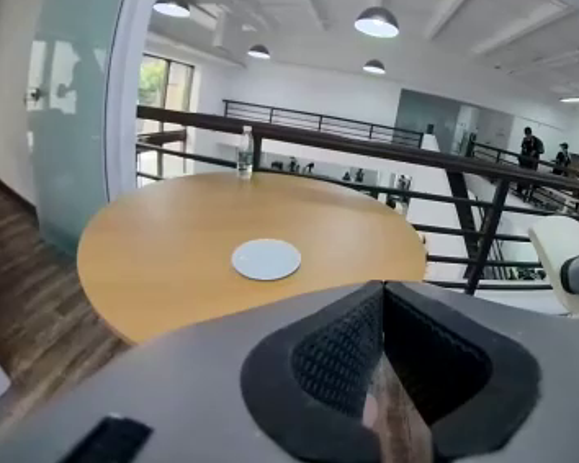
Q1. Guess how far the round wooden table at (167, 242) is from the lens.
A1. 0.64 metres

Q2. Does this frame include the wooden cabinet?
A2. no

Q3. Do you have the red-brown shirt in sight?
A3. no

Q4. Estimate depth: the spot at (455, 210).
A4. 3.62 metres

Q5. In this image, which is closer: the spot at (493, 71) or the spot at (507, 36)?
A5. the spot at (507, 36)

